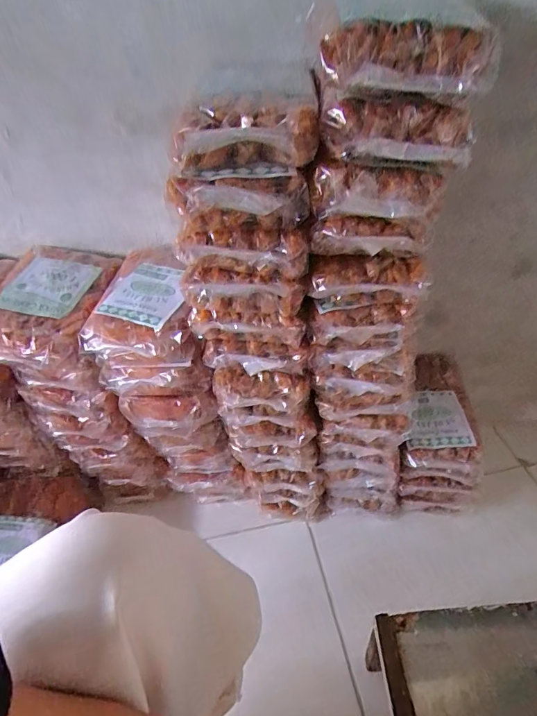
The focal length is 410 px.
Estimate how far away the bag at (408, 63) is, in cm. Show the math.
Endpoints: (319, 49), (496, 62)
Real size ≈ 11.8 cm
Apparent size = sqrt((496 - 319)^2 + (62 - 49)^2) = 177 px
Depth = focal length * real size / apparent size = 410 * 11.8 / 177 = 27.3 cm
